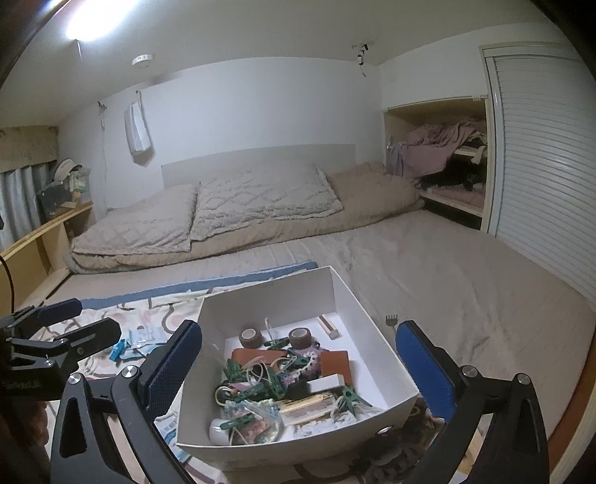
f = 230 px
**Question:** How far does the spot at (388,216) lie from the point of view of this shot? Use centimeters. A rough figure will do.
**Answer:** 107 cm.

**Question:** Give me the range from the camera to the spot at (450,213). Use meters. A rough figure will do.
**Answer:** 1.02 m.

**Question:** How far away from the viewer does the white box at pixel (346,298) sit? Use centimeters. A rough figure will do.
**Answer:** 39 cm.

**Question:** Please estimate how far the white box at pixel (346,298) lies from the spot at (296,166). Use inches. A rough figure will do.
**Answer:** 36 in.

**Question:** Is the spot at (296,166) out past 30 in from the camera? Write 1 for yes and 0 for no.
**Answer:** 1

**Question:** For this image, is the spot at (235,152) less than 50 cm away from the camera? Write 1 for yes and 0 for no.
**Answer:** 0

